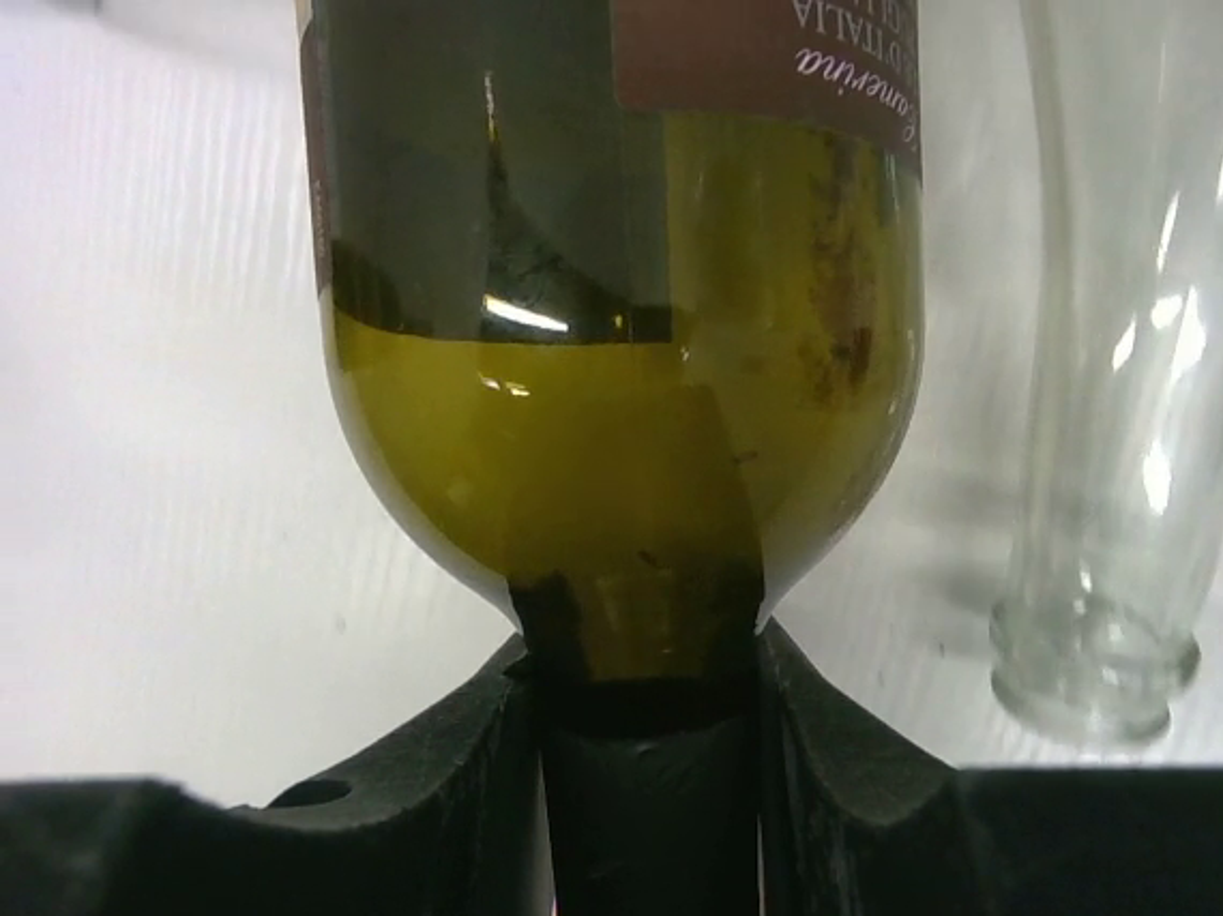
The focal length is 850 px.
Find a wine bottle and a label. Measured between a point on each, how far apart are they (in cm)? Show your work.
Wine bottle: pixel (616, 234), depth ≈ 8.2 cm
Label: pixel (822, 63), depth ≈ 8.6 cm
Difference across the image ≈ 2.8 cm
Depth difference = 8.6 - 8.2 = 0.4 cm
Distance = sqrt(difference across the image^2 + depth difference^2) = sqrt(2.8^2 + 0.4^2) = 2.8 cm
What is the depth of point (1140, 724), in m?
0.17
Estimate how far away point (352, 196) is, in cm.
9.0
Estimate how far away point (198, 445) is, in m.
0.20
